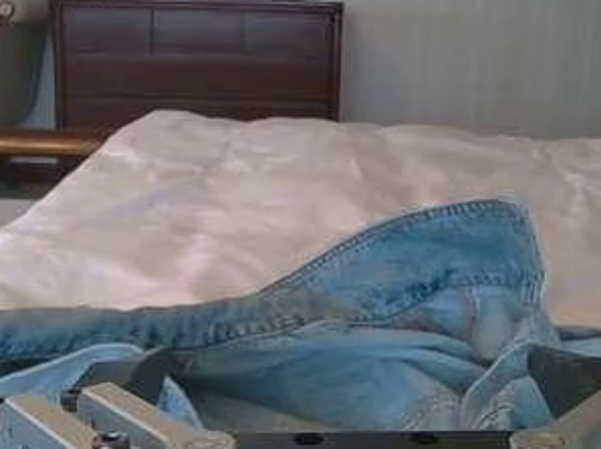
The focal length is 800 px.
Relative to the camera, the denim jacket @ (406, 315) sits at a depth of 62 centimeters.
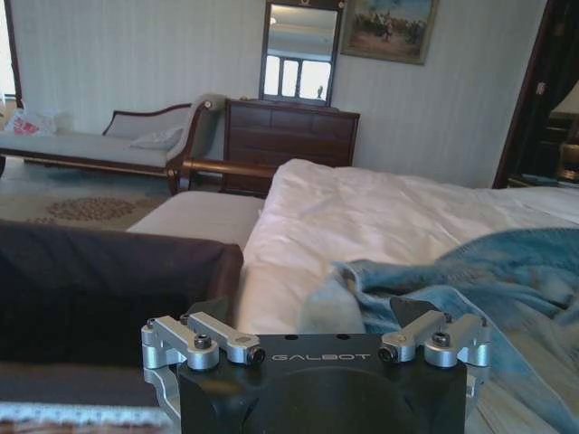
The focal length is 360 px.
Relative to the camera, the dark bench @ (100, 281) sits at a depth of 58 centimeters.
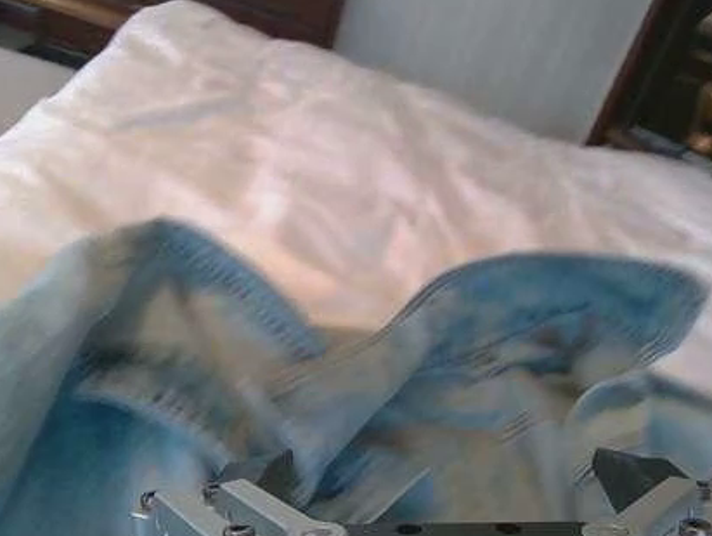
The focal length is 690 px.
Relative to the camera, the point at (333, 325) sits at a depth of 52 centimeters.
